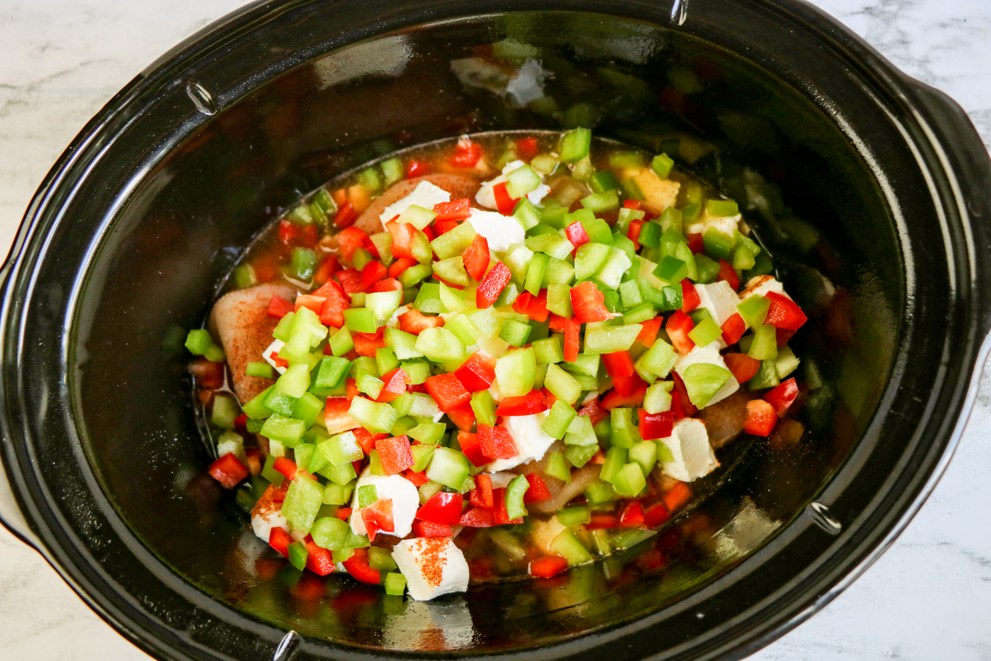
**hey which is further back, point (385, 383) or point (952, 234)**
point (385, 383)

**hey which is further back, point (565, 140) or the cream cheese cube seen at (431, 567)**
point (565, 140)

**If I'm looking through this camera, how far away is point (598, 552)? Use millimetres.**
357 mm

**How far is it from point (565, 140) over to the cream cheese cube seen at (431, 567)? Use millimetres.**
195 mm

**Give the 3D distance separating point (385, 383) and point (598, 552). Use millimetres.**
109 mm

